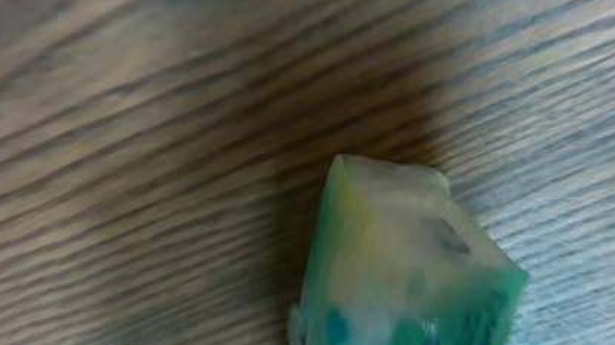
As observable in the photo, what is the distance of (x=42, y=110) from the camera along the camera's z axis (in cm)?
11.9

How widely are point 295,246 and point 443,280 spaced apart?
58 millimetres

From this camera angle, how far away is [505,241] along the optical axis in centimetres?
11.6

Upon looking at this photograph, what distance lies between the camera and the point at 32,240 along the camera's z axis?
131mm

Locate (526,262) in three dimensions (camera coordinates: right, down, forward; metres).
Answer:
(0.056, 0.023, 0.117)

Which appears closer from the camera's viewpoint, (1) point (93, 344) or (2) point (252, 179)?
(2) point (252, 179)

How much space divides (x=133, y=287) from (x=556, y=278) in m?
0.112

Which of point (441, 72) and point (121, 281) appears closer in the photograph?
point (441, 72)

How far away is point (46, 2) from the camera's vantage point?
0.111 metres

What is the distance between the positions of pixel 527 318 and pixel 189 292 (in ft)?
0.299

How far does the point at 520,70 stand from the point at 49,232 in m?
0.122

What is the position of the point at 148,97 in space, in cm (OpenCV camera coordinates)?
(-3.6, -1.7, 11.5)

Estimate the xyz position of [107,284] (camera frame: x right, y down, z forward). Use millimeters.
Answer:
(-54, 31, 133)

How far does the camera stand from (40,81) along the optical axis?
4.59 inches

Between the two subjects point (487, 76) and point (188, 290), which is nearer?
point (487, 76)

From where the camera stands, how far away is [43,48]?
11.4cm

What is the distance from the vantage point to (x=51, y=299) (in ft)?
0.450

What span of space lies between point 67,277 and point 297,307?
0.063m

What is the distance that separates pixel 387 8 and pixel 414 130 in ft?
0.088

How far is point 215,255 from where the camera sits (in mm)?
127

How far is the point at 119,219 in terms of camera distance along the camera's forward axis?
0.126 m
